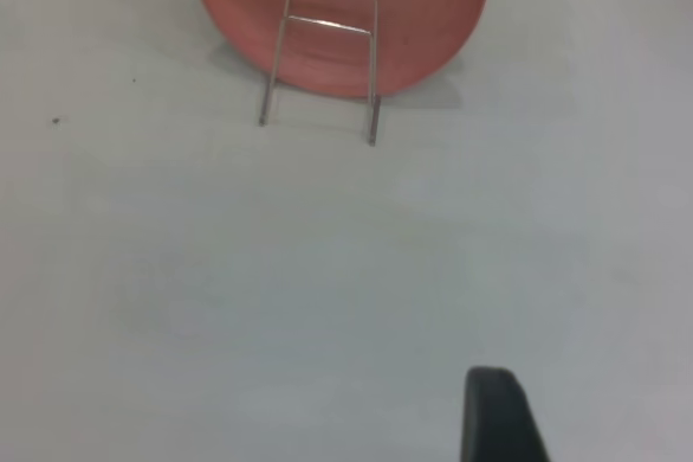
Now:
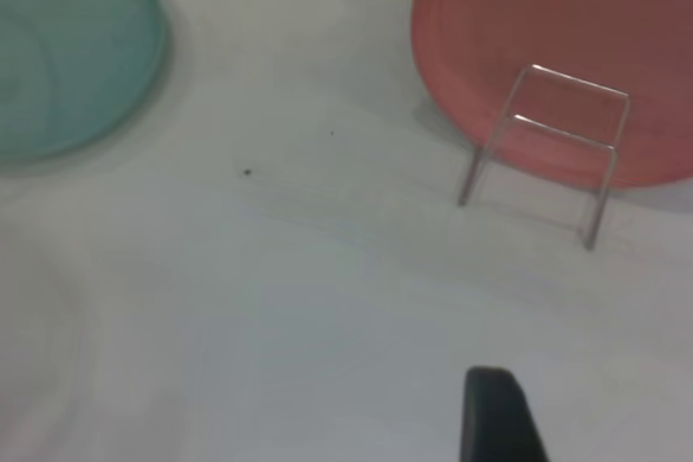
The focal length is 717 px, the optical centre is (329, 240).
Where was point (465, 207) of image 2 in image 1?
[266, 126]
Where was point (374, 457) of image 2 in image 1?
[218, 335]
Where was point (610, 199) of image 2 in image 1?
[382, 106]
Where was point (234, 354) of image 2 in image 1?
[71, 275]
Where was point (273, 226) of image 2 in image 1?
[92, 163]
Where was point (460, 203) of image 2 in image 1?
[261, 122]
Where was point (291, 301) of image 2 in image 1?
[120, 222]
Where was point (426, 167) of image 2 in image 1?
[226, 99]
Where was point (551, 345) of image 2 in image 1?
[354, 221]
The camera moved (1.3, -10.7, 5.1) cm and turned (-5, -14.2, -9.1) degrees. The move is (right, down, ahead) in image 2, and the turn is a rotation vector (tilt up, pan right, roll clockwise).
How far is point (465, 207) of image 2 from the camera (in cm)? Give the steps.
Same point in image 1: (266, 126)
Lens distortion: small
With the camera's turn undone = (266, 126) rotated by (5, 14.2, 9.1) degrees = (469, 64)
Parallax in y = 64 - 207 = -143 px
Pixels from centre = 64 - 240 = -176 px
Depth = (focal length * move down - pixels from centre * move ahead) / parallax = (717 * (-10.7) - (-176) * 5.1) / (-143) = (-7671.9 - (-897.6)) / (-143) = -6774.3 / (-143) = 47.4 cm
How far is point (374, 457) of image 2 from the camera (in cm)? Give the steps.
Same point in image 1: (218, 335)
Lens distortion: small
With the camera's turn undone = (218, 335) rotated by (5, 14.2, 9.1) degrees = (388, 267)
Parallax in y = 267 - 457 = -190 px
Pixels from centre = 267 - 240 = 27 px
Depth = (focal length * move down - pixels from centre * move ahead) / parallax = (717 * (-10.7) - 27 * 5.1) / (-190) = (-7671.9 - 137.7) / (-190) = -7809.6 / (-190) = 41.1 cm
